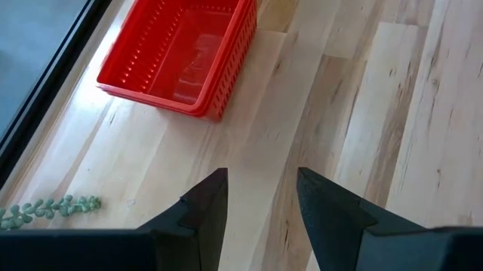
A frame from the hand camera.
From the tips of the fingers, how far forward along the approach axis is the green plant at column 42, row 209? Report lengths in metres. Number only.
0.122
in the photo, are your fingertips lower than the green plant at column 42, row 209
no
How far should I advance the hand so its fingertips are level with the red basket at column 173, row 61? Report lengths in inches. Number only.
7.6
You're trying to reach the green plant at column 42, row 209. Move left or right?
left
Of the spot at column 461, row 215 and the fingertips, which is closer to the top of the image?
the fingertips
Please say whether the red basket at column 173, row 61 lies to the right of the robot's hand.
no
